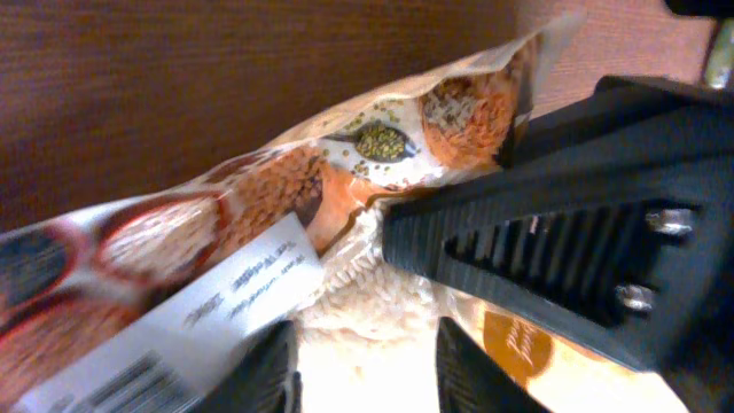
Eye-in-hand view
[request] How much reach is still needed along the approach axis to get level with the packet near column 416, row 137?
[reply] 1.6 centimeters
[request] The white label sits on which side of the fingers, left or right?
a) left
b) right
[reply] a) left
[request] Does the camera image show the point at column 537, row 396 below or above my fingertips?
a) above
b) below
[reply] b) below
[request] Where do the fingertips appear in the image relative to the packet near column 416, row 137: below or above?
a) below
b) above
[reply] a) below
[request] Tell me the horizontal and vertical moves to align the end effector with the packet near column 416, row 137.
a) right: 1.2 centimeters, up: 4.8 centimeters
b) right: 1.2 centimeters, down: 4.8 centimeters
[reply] a) right: 1.2 centimeters, up: 4.8 centimeters
